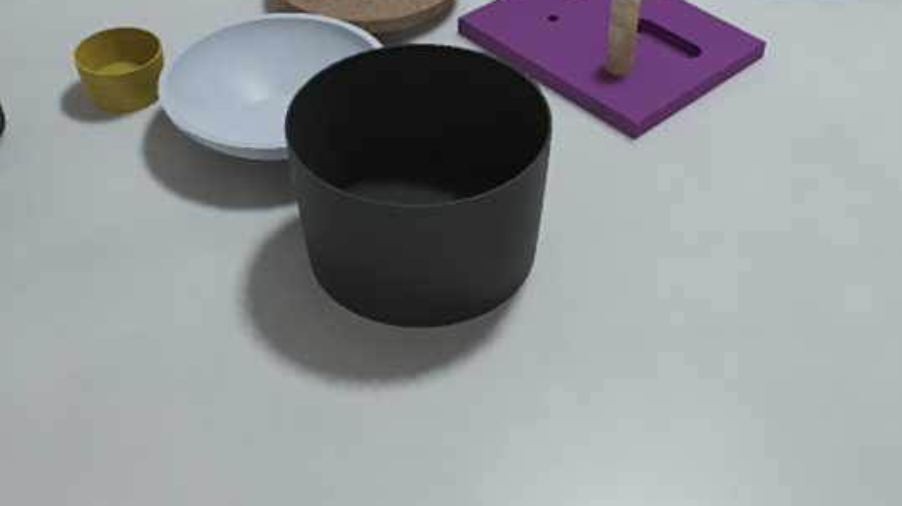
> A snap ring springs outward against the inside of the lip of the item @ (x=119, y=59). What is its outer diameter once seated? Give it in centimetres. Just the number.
4.4
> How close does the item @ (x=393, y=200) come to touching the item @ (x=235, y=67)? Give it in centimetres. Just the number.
0.4
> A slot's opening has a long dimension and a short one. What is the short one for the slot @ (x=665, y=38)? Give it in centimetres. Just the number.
1.6
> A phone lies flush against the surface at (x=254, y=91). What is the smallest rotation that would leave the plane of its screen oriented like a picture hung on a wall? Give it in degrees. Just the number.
59
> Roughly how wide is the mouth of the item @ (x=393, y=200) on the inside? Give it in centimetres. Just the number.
11.4
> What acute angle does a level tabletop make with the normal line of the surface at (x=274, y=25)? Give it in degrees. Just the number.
29
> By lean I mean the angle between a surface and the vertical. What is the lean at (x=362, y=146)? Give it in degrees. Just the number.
3
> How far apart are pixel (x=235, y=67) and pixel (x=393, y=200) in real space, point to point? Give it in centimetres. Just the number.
13.3
